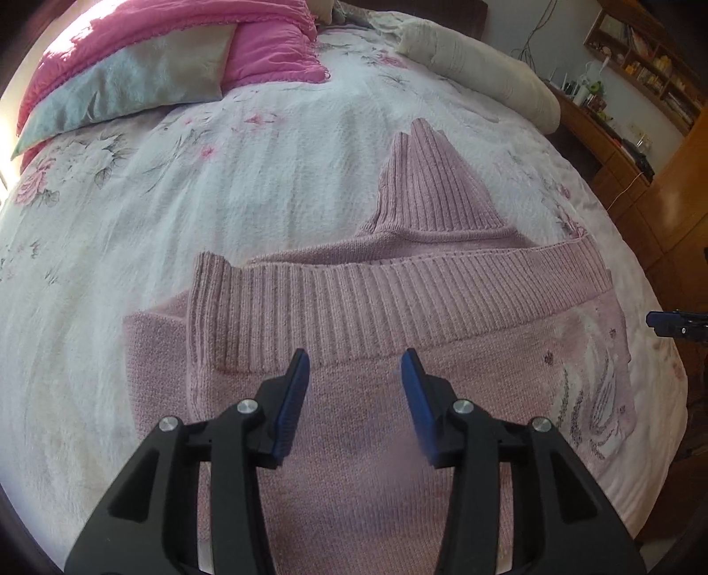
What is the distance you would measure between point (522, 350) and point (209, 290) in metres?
0.236

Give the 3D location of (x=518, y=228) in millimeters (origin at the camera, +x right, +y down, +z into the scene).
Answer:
(198, -76, 282)

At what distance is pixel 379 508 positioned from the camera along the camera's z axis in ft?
0.415

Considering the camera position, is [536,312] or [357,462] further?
[536,312]

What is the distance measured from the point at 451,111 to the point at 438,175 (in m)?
0.307

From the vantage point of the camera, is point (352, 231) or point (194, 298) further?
point (352, 231)

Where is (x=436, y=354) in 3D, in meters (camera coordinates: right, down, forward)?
(0.056, 0.044, 0.177)

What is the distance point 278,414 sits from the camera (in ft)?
0.254

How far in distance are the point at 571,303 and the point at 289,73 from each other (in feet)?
1.617

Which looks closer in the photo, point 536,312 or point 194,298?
point 194,298

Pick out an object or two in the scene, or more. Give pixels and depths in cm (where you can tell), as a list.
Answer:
- pink knit sweater (486, 367): 17.8 cm
- cream bolster (486, 66)
- pink blanket (188, 12)
- pale blue pillow (132, 89)
- ribbed collar (425, 185): 24.7 cm
- floral bedspread (265, 176): 23.5 cm

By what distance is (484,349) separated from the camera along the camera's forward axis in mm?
185

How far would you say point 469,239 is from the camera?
240 millimetres

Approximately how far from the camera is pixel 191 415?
4.93 inches

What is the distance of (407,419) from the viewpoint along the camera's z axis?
6.00 inches

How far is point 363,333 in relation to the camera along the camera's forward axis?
6.89 inches

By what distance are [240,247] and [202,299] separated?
0.217 feet

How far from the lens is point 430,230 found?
236mm
